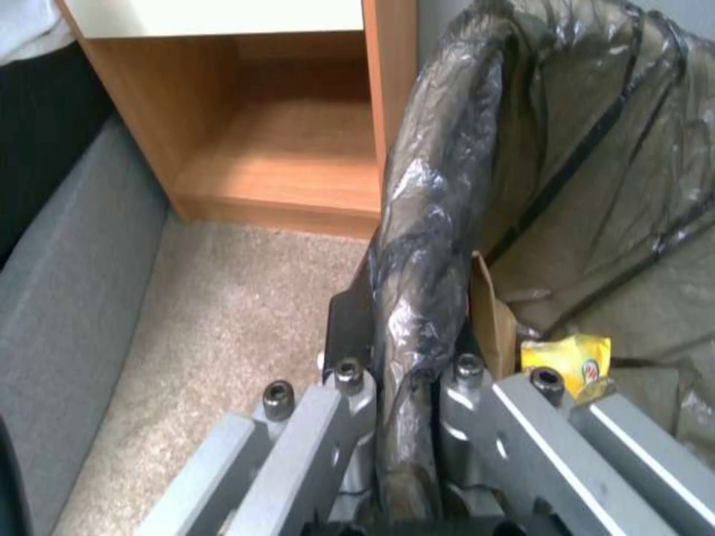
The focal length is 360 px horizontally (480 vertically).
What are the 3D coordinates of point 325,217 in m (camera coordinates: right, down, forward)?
(-0.053, -0.066, 0.607)

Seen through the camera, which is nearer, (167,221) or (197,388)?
(197,388)

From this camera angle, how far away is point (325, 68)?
2.397 feet

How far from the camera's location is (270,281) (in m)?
0.618

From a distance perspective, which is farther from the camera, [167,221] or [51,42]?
[167,221]

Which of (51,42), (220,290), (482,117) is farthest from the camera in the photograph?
(220,290)

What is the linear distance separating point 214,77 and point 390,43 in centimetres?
44.6

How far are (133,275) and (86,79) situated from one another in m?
0.224

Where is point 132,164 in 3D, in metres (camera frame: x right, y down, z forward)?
(-0.360, -0.128, 0.579)

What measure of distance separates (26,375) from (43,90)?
26.0 cm

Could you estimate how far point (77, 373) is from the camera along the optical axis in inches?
19.91

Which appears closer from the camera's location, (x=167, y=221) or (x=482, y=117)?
(x=482, y=117)

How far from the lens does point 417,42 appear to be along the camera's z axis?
2.062 feet

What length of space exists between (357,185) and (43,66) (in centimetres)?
41.5

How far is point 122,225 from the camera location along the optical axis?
565mm

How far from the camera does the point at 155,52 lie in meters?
0.578

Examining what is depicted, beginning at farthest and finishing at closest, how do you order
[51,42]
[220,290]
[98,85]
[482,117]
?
1. [220,290]
2. [98,85]
3. [51,42]
4. [482,117]

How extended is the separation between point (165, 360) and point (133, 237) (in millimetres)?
158

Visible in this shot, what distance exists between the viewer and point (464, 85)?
123 millimetres

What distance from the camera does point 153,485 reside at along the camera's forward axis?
1.645 feet

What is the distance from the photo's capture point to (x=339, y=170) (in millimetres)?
606

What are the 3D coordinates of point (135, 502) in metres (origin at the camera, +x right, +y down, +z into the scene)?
(-0.304, 0.236, 0.496)

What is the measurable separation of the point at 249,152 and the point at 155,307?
0.257 metres
